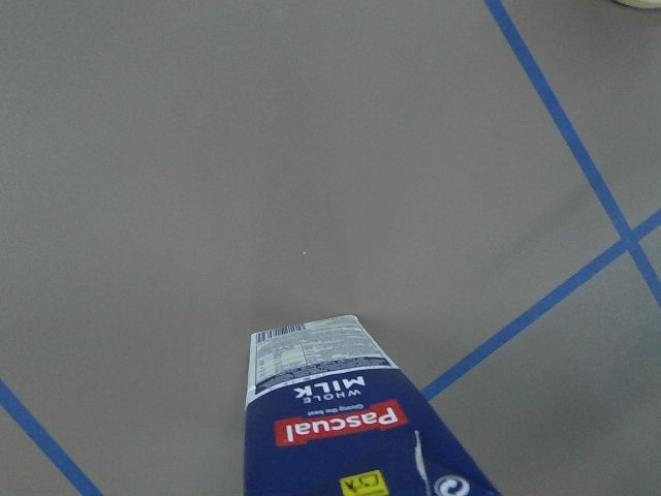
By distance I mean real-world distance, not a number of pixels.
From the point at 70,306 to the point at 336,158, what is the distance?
0.190 m

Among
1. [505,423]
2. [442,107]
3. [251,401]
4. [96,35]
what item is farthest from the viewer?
[505,423]

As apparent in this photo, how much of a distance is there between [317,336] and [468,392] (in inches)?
5.29

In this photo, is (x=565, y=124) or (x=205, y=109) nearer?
(x=205, y=109)

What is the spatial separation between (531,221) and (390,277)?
10.8 cm

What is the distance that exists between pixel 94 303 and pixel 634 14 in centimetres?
41.3

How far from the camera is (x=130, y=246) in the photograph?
29.8 cm

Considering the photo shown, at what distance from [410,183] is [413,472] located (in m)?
0.215

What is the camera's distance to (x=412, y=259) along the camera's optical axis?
1.074 ft

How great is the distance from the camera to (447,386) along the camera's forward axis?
340mm

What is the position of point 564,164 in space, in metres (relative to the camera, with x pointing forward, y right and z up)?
(0.338, 0.164, 0.061)

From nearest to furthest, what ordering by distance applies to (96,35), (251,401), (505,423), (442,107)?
(251,401) < (96,35) < (442,107) < (505,423)

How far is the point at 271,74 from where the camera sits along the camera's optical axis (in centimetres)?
30.2

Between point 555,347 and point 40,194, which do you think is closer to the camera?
point 40,194

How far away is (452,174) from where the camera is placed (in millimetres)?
326

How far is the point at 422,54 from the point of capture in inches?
12.40

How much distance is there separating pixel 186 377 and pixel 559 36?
1.114 ft

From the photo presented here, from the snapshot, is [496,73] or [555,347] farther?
[555,347]

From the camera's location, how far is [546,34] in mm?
327

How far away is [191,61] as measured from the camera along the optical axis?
29.4 cm

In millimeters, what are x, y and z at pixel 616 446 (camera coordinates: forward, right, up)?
(365, 218, -150)

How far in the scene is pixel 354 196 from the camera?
31.8cm

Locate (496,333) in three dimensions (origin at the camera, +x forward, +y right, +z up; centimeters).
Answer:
(34.2, 11.7, -5.9)
